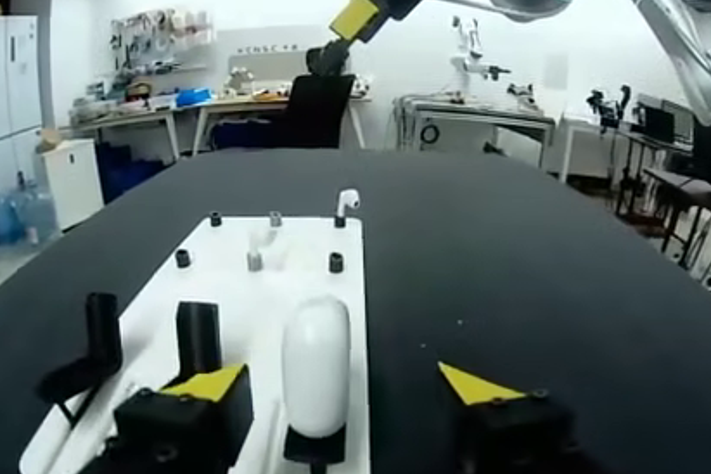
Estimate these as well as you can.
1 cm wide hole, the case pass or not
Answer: Nope.
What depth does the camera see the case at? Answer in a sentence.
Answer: From the look of it, the case is 11.2 cm from the camera.
